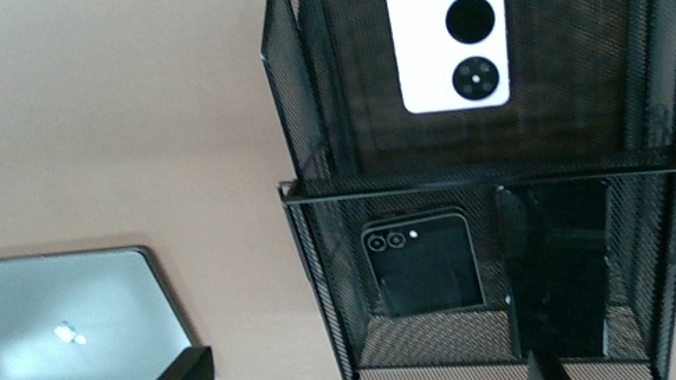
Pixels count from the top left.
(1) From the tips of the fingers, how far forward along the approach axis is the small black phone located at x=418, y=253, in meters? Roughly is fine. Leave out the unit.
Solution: 0.20
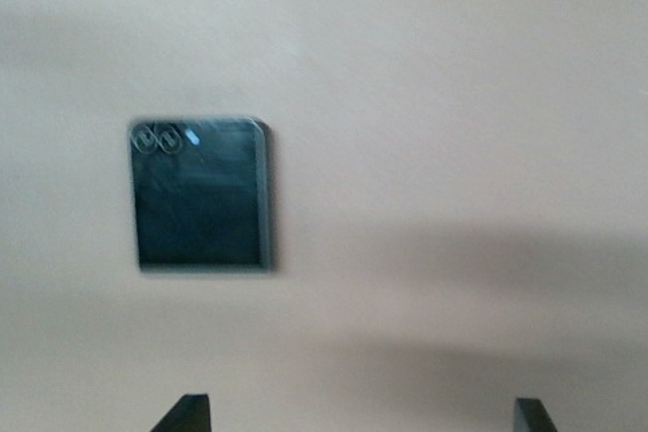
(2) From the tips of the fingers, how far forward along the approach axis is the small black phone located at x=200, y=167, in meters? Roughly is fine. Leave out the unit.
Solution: 0.12
